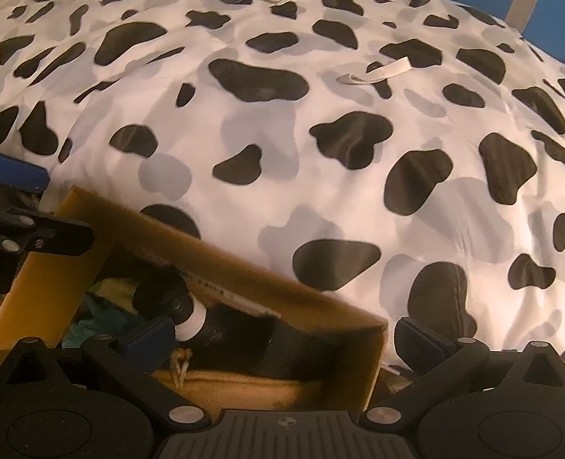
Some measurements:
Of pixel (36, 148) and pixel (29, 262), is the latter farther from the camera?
no

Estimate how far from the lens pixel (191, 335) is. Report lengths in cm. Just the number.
25.7

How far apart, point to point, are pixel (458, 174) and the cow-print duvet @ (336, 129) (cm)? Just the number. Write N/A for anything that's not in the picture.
11.5

